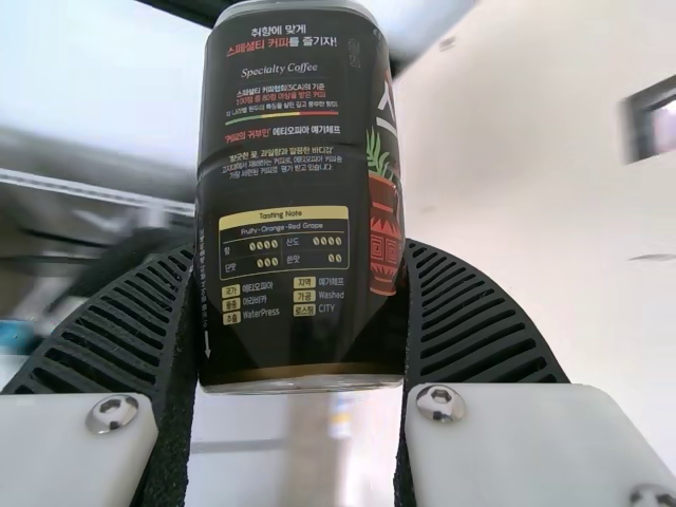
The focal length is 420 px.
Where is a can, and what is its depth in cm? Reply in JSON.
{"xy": [299, 264], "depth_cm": 9.5}
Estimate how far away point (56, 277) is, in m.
1.209
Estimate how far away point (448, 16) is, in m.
0.556
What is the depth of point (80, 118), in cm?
88.9
